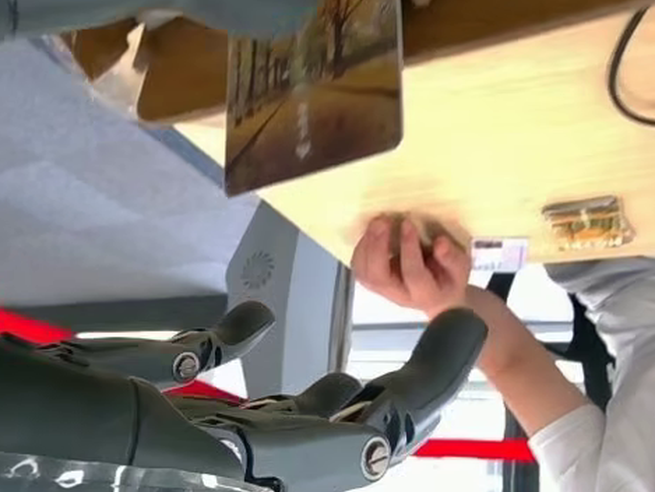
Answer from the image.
is the point at [400, 480] nearer to camera compared to the point at [129, 221]
Answer yes or no. Answer: No
Find the distance between the point at [616, 310] and the camera. I need it in meters. Answer: Approx. 0.86 meters
Pick the nearer of the point at [21, 167] and the point at [37, 210]. Answer: The point at [21, 167]
What's the range from the camera to the point at [74, 183] (meters)? Answer: Approx. 2.27 meters
